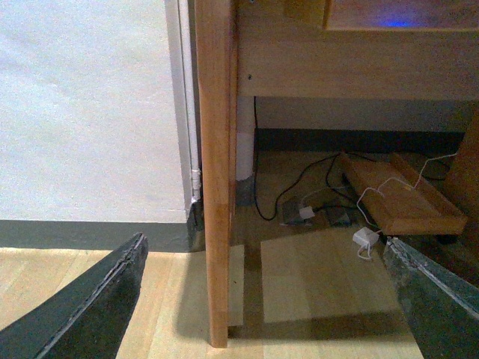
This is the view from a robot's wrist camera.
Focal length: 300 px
In the photo, the desk leg located at x=215, y=14 is found to the left of the gripper.
The approach-axis offset between the TCP and the desk leg located at x=215, y=14 is 286 millimetres.
